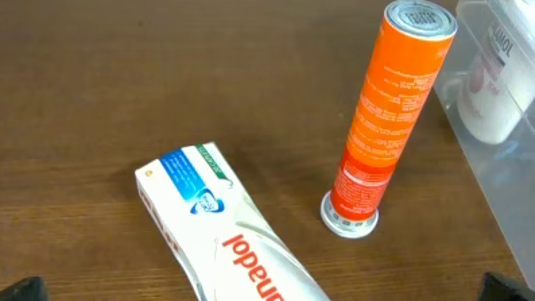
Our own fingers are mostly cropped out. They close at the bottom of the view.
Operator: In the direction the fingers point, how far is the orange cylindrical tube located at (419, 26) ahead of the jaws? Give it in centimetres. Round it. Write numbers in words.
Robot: nine centimetres
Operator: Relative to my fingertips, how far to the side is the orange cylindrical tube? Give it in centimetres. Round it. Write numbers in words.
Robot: right by six centimetres
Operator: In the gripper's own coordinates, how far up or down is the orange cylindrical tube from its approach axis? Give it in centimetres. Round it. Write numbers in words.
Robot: up by four centimetres
